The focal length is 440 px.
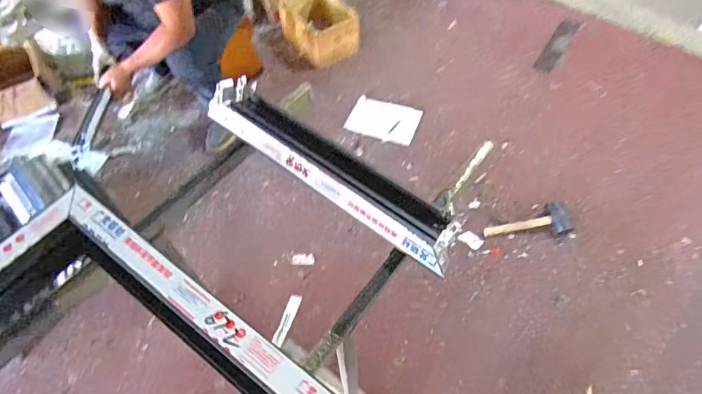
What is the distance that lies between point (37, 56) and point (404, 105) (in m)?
1.736

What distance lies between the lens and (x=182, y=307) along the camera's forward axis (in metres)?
0.588

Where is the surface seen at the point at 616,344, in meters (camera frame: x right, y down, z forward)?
(0.881, 0.491, 1.465)

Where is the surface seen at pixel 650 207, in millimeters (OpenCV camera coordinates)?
(1177, 44, 1752)

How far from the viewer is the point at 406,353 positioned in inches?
57.72

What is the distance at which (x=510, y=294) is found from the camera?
5.134ft

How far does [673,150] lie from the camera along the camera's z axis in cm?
174.7

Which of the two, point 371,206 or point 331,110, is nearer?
point 371,206

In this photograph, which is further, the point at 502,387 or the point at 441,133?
the point at 441,133

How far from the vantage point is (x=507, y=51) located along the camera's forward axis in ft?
7.614

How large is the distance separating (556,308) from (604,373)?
23.9 centimetres

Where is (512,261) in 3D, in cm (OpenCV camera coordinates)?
(59.7, 23.8, 162.6)

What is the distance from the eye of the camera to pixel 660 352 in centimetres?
145.3

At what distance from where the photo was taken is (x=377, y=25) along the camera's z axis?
2.491 meters

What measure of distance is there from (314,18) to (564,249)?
1.575 metres

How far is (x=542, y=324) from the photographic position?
150.9 centimetres

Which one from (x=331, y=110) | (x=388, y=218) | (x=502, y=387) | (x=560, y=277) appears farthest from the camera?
(x=331, y=110)

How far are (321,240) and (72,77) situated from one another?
1.517 meters

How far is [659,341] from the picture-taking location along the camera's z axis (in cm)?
147.1

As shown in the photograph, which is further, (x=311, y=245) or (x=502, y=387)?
(x=311, y=245)

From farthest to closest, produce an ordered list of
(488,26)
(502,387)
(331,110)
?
(488,26) > (331,110) > (502,387)

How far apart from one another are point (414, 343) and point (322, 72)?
4.492 ft

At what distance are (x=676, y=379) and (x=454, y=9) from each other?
2008mm
